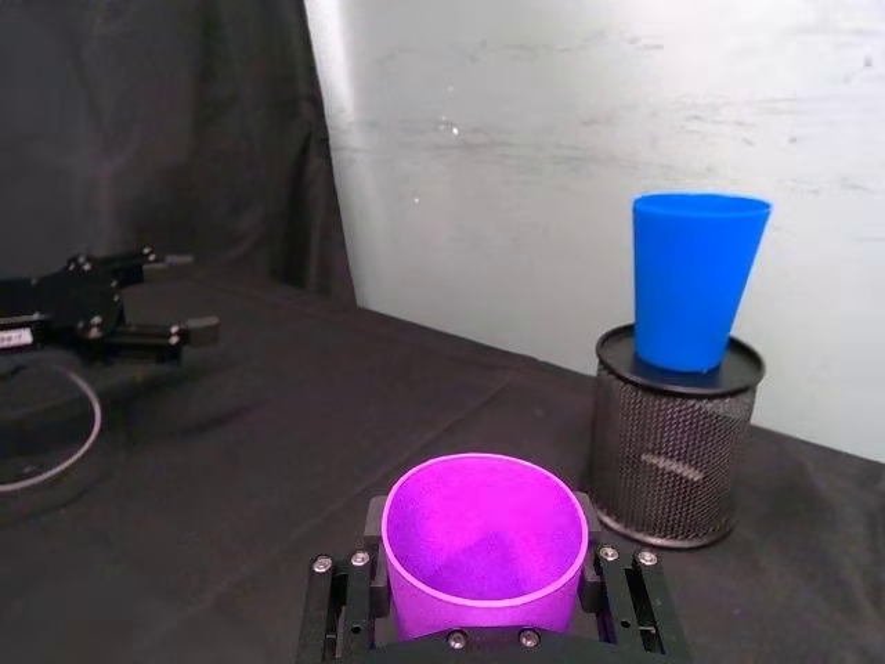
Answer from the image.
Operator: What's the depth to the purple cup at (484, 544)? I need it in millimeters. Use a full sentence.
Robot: Relative to the camera, the purple cup at (484, 544) sits at a depth of 168mm.
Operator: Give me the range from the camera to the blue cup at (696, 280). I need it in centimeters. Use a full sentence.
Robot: The blue cup at (696, 280) lies at roughly 25cm from the camera.
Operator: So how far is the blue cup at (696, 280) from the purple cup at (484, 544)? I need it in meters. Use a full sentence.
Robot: In the real scene, the blue cup at (696, 280) and the purple cup at (484, 544) are separated by 0.16m, point to point.
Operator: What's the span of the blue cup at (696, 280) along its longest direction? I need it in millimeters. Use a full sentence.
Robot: Based on the photo, the length of the blue cup at (696, 280) is estimated at 98mm.
